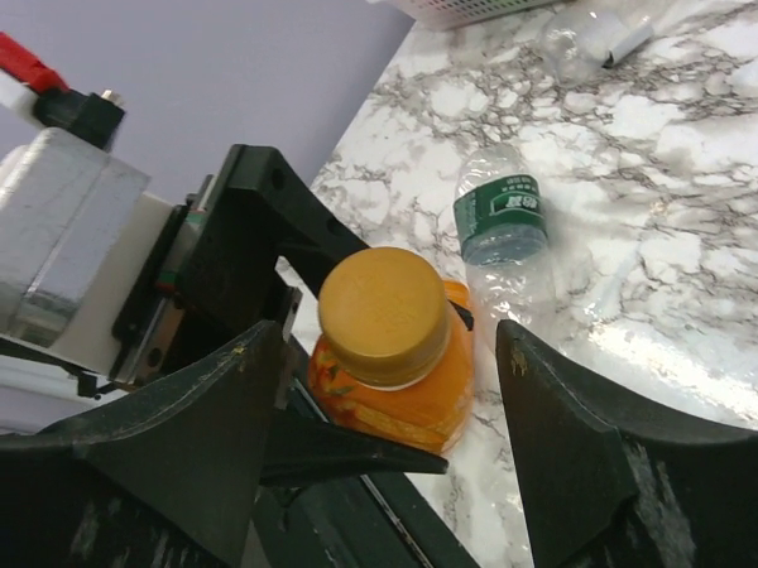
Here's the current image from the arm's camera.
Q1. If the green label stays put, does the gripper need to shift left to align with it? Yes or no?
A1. No.

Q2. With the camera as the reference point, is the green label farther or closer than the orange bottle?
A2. Farther.

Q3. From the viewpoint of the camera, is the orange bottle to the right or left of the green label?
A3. Left.

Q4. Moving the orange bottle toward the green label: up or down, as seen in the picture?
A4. Up.

